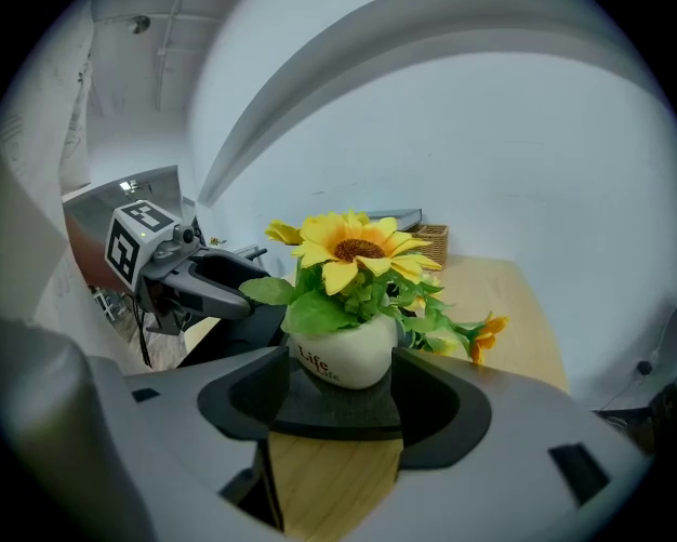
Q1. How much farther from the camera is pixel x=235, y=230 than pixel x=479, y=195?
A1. 117.3cm

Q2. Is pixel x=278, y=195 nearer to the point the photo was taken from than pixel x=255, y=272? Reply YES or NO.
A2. NO

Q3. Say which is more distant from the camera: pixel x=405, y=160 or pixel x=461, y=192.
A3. Pixel x=405, y=160

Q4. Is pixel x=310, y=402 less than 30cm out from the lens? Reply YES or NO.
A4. YES

